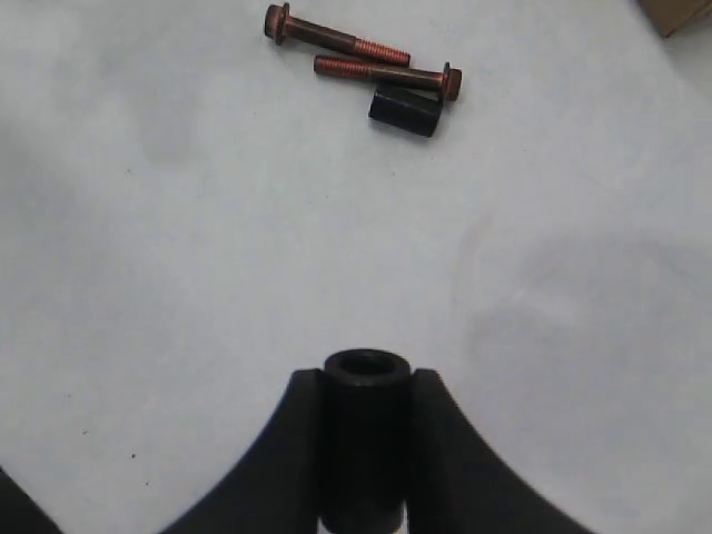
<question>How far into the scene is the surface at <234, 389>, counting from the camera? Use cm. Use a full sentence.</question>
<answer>From the viewpoint of this photo, the surface at <234, 389> is 25.7 cm away.</answer>
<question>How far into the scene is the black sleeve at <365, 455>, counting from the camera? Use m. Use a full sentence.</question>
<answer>The range from the camera to the black sleeve at <365, 455> is 0.105 m.</answer>
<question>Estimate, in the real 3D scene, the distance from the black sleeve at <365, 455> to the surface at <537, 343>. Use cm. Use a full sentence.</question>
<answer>The direct distance between the black sleeve at <365, 455> and the surface at <537, 343> works out to 18.2 cm.</answer>
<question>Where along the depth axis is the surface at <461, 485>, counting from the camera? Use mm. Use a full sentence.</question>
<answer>The distance from the camera to the surface at <461, 485> is 76 mm.</answer>
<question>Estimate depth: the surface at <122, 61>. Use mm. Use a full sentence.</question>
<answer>In camera coordinates, the surface at <122, 61> has a depth of 264 mm.</answer>
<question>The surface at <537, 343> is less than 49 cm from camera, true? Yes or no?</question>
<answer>yes</answer>
